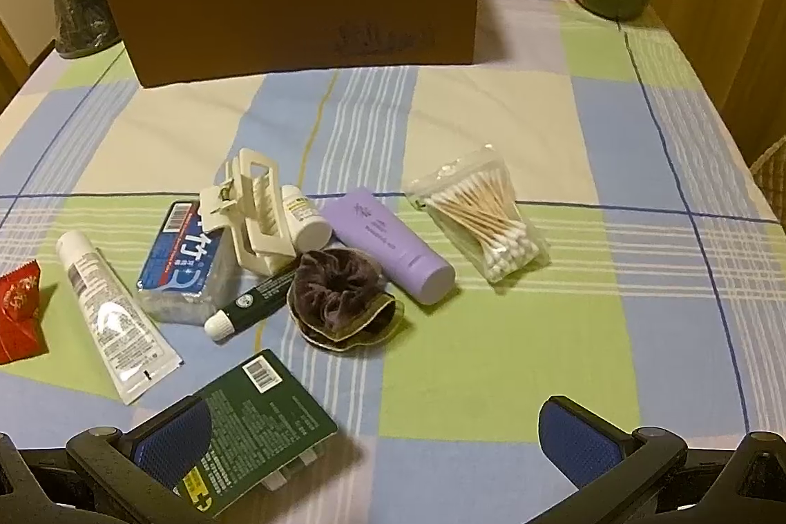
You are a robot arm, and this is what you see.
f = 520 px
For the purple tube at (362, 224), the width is 2.7 cm.
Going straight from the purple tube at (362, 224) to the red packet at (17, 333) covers 24.5 cm.
